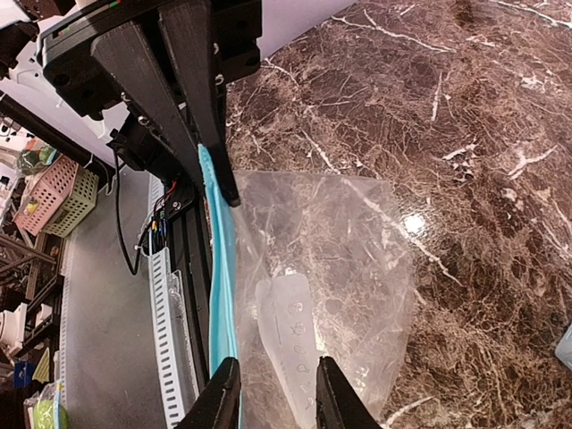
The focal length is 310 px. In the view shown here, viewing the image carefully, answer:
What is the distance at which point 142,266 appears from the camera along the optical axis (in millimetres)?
468

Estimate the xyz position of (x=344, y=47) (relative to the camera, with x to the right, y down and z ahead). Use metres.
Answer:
(0.111, -0.276, 0.447)

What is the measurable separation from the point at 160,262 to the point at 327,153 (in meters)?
0.293

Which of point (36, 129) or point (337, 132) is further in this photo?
point (36, 129)

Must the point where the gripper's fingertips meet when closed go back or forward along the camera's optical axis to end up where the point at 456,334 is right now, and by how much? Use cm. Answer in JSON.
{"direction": "forward", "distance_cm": 11.5}

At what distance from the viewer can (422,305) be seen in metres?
0.236

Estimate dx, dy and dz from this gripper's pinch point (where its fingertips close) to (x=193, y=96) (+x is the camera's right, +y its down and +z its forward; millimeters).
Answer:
(-29, -92, 2)

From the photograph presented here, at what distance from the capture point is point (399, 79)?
14.04 inches

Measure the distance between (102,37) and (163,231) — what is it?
0.417m

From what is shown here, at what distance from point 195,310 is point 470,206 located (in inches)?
13.21

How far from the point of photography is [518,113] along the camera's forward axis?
248 millimetres

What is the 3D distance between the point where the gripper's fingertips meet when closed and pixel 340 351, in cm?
19.4

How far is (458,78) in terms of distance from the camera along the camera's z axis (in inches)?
12.08

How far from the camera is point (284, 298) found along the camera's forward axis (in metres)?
0.329

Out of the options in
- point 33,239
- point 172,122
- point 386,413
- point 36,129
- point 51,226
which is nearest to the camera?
point 172,122

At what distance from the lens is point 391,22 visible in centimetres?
41.6

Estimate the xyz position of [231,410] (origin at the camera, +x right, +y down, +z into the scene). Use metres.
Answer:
(-0.013, 0.056, 0.075)

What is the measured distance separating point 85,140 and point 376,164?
0.663 meters

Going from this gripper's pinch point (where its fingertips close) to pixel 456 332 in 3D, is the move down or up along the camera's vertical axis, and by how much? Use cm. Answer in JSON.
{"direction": "down", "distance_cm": 4.4}

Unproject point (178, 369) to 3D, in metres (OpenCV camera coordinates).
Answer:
(-0.124, 0.193, 0.338)

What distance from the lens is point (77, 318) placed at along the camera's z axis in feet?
1.747

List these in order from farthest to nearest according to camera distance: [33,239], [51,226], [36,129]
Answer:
1. [33,239]
2. [51,226]
3. [36,129]

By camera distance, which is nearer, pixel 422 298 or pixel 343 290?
pixel 422 298

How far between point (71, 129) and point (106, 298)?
40.8 centimetres

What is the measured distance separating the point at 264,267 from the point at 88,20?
31.2 centimetres

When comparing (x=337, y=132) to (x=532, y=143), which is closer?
(x=532, y=143)

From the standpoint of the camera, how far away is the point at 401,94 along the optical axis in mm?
345
